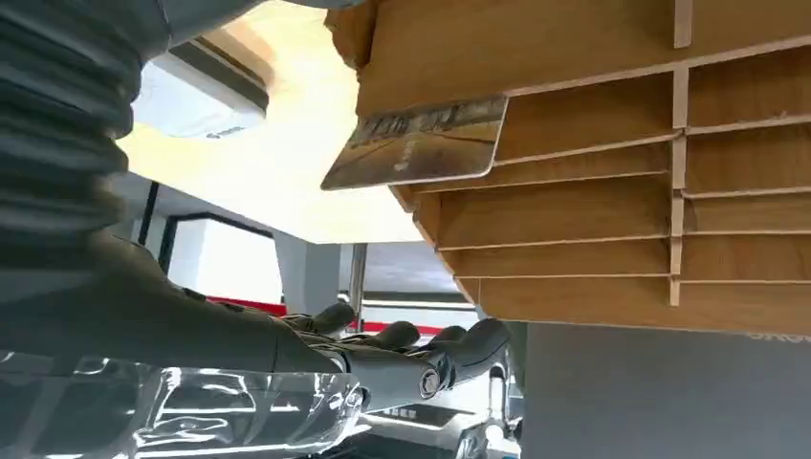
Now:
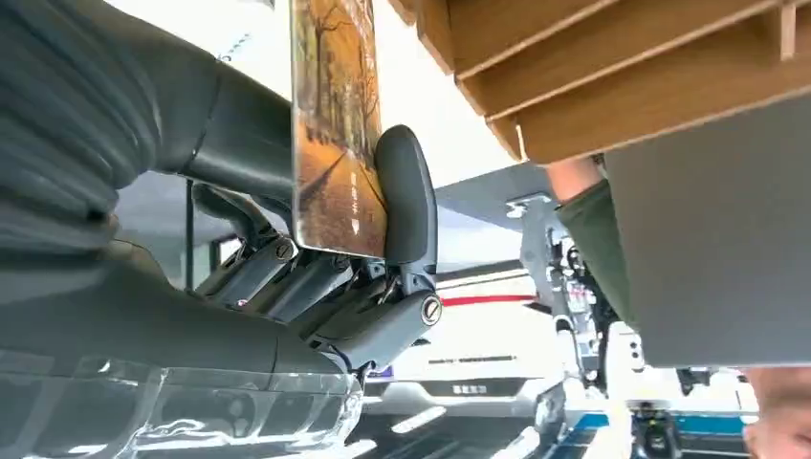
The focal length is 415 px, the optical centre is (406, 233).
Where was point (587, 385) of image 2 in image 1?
[507, 435]
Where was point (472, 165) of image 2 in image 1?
hidden
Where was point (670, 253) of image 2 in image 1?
[559, 383]
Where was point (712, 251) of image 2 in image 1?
[589, 390]
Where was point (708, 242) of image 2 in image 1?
[588, 382]
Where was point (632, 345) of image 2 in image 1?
hidden
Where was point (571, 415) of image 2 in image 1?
[490, 455]
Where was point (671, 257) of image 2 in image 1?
[559, 387]
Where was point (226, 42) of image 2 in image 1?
[220, 129]
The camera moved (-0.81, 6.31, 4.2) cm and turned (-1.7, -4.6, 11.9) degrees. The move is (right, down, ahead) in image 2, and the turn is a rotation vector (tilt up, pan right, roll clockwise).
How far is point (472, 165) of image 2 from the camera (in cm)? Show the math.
Same point in image 1: hidden, so can't triangulate
Estimated depth ~ 59.6 cm
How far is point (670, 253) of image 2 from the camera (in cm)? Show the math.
Same point in image 1: (559, 383)
Lens distortion: small
With the camera's turn undone = (559, 383) rotated by (1.7, 4.6, -11.9) degrees = (624, 335)
Disparity in y = 335 - 253 = 82 px
Pixels from centre = 335 - 233 = 102 px
Depth = (focal length * move down - pixels from centre * move ahead) / disparity = (415 * 6.31 - 102 * 4.2) / 82 = (2618.65 - 428.4) / 82 = 2190.25 / 82 = 26.7 cm
